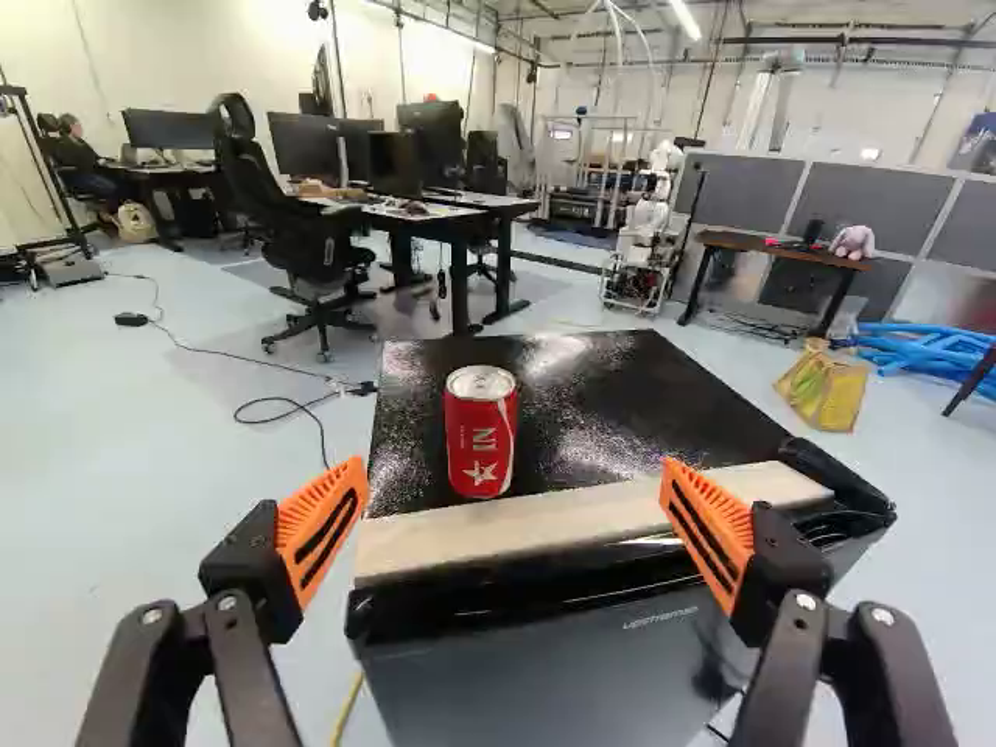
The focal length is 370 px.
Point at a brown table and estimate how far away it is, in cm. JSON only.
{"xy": [777, 246], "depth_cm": 254.8}
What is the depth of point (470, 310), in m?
2.83
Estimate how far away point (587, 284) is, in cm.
375.5
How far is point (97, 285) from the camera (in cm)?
286.0
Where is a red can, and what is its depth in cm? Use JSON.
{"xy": [480, 434], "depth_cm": 28.8}
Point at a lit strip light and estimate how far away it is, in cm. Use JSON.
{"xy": [683, 21], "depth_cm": 524.4}
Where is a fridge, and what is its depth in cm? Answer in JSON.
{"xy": [654, 389], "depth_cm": 49.9}
